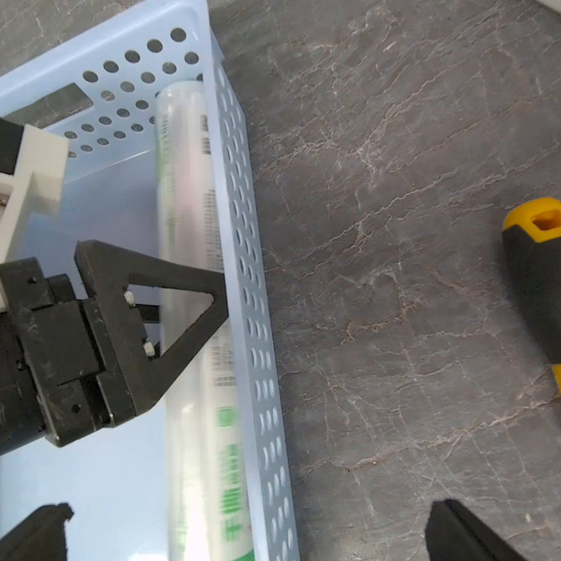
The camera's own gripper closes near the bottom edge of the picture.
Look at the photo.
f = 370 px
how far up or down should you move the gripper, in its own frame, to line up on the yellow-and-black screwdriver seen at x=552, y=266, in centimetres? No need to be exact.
4 up
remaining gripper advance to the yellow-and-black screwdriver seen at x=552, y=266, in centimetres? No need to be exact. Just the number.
10
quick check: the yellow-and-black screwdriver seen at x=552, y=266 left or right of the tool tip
right
